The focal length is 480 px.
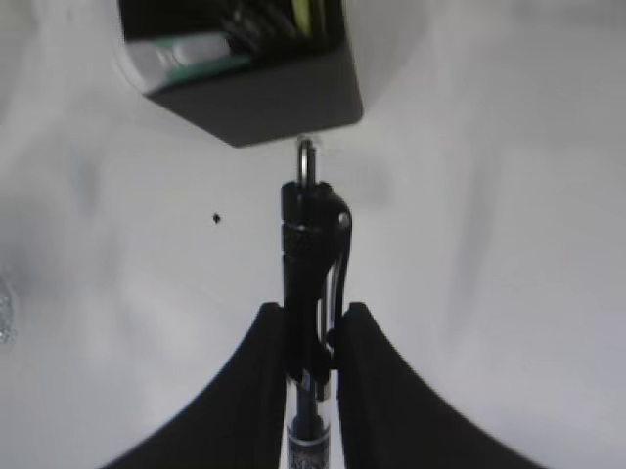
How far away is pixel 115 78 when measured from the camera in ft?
0.91

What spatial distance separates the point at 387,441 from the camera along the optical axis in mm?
64

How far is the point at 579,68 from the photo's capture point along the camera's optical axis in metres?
0.24

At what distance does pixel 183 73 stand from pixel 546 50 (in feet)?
0.59

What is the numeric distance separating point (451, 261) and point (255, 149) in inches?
4.71

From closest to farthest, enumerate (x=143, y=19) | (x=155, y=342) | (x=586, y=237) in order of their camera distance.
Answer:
(x=143, y=19) → (x=586, y=237) → (x=155, y=342)

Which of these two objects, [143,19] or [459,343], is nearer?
[143,19]

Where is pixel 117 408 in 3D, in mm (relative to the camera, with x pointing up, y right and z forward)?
(-109, -111, 273)

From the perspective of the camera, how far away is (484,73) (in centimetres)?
24.4

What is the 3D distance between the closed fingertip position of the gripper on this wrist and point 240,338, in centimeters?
15.3

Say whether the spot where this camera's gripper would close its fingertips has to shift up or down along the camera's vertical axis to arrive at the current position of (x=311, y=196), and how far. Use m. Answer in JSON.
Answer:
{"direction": "up", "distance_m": 0.030}

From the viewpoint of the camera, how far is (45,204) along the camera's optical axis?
28.3cm

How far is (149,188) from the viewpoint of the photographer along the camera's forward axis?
27.3 centimetres

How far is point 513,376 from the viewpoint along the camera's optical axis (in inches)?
9.47

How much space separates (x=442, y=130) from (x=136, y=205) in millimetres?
174

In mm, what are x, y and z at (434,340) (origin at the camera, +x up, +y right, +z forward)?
(-64, 61, 247)

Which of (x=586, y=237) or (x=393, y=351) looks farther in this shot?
(x=586, y=237)

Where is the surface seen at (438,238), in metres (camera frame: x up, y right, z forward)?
(-0.012, 0.064, 0.247)

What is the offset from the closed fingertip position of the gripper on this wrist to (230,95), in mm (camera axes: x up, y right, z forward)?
(69, -29, 52)

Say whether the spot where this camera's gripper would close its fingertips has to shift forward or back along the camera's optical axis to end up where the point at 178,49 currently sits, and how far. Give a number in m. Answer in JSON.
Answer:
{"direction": "forward", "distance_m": 0.036}

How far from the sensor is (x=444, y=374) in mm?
246

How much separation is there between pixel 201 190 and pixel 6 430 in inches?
7.30

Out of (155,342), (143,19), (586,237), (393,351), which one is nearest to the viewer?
(393,351)

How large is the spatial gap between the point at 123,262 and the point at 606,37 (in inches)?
10.95

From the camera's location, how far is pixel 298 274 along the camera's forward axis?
10.9cm

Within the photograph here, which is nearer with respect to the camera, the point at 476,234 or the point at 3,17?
the point at 476,234

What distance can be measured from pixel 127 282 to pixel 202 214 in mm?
59
